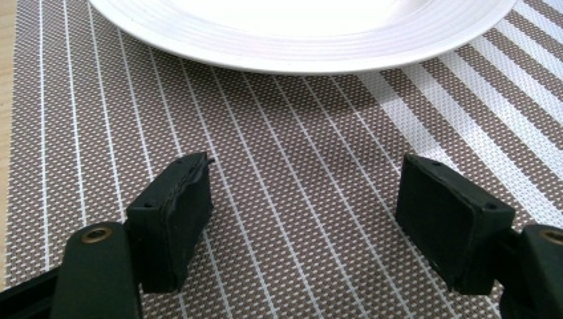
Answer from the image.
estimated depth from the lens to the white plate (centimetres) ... 12
